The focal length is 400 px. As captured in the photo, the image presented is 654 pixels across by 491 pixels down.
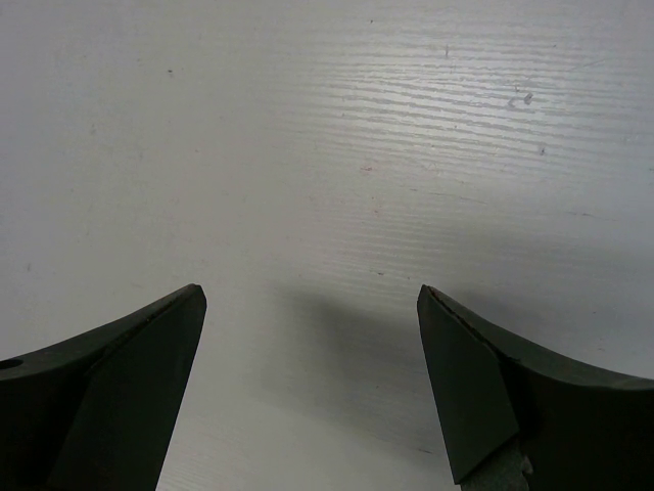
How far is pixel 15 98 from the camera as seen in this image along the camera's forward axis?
271 mm

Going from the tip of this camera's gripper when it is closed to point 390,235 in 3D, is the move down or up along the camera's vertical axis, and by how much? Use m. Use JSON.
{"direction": "up", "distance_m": 0.024}

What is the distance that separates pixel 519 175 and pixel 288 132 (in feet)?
0.369

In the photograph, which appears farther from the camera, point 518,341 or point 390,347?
point 390,347

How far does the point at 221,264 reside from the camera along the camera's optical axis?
0.234m

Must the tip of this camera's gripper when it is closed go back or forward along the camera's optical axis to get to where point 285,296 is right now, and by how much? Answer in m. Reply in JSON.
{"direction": "forward", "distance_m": 0.073}

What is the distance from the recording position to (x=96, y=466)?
0.082m

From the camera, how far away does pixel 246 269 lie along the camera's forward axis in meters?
0.228

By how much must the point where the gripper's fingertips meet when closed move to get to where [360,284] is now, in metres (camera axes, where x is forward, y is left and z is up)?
(0.057, -0.023, 0.000)

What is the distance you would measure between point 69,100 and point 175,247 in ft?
0.392

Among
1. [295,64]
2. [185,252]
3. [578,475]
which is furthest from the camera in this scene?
[185,252]

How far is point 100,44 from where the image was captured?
239mm

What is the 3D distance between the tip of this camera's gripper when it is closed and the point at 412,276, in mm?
67

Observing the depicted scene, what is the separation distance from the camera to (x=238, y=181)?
0.726ft

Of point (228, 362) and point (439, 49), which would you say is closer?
point (439, 49)

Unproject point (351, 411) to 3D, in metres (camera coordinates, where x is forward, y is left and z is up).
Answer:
(0.219, -0.013, -0.088)

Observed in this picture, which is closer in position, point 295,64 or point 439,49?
point 439,49

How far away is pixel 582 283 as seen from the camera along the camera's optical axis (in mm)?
170

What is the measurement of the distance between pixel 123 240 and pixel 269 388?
0.133m

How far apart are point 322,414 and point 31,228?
24.5 cm

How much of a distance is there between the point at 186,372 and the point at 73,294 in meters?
0.201

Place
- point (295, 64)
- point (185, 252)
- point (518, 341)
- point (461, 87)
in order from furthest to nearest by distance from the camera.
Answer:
point (185, 252) > point (295, 64) > point (461, 87) > point (518, 341)

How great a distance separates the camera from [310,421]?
229 millimetres

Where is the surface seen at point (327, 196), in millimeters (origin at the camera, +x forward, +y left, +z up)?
(205, 0, 28)

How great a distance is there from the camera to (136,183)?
0.808 feet

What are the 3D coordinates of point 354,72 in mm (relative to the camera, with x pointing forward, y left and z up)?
(190, -13, 86)

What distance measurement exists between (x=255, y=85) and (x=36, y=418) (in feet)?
0.604
